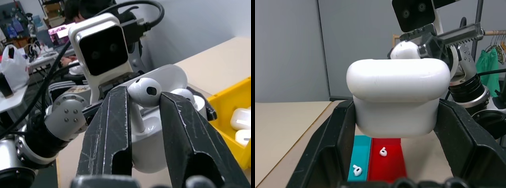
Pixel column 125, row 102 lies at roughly 8 cm from the camera.
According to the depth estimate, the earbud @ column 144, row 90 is 10 cm from the camera.
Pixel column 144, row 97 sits 10 cm from the camera.
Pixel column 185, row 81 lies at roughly 14 cm from the camera.
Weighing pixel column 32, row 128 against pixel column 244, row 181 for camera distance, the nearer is pixel column 244, row 181.
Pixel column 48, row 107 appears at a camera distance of 27 cm.
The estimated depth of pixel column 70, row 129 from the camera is 27 cm.
